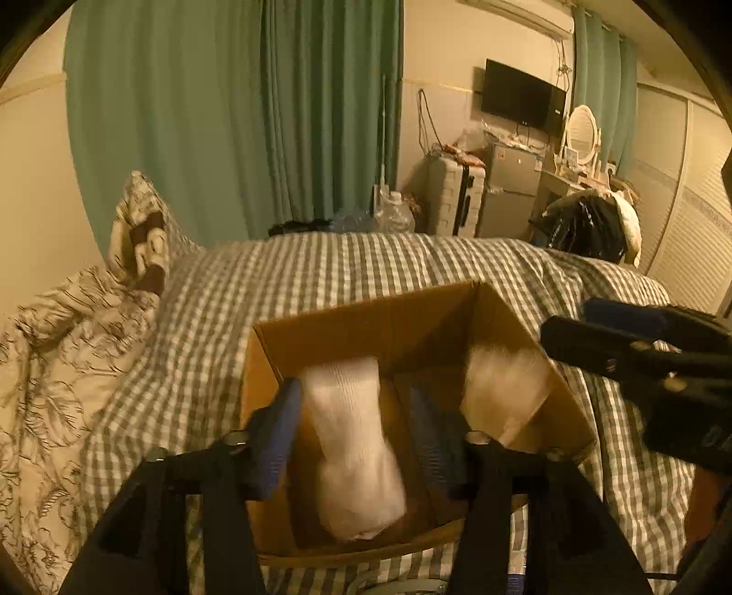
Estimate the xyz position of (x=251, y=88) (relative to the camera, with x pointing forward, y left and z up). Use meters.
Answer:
(1.226, 0.632, 1.378)

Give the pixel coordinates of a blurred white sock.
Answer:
[357, 449]

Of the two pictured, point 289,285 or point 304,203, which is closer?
point 289,285

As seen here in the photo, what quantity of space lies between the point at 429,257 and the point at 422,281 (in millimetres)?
70

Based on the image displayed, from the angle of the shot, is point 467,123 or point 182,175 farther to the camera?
point 467,123

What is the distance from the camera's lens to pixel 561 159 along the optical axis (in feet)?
4.775

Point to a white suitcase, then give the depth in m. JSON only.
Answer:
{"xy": [458, 202], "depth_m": 1.548}

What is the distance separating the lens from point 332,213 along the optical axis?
2098 millimetres

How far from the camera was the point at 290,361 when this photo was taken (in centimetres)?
25.9

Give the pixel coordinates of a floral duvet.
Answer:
[51,389]

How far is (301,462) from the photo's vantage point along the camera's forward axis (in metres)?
0.225

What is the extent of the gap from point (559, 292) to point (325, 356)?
387 mm

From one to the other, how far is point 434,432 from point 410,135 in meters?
2.075

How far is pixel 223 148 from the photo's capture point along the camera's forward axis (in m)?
1.013

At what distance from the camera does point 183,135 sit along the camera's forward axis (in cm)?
72.0

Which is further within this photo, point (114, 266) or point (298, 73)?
point (298, 73)

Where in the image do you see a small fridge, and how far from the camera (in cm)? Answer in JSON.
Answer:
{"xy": [513, 188], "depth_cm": 148.9}

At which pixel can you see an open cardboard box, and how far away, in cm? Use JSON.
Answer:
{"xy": [348, 316], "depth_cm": 24.0}

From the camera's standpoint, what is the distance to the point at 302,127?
163.8 cm

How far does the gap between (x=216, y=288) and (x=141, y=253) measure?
0.447 ft

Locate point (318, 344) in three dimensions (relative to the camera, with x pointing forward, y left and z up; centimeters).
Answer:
(25.2, 3.3, -2.8)

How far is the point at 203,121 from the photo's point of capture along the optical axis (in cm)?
81.2

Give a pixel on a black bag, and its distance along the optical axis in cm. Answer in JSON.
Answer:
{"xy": [581, 224], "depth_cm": 94.7}
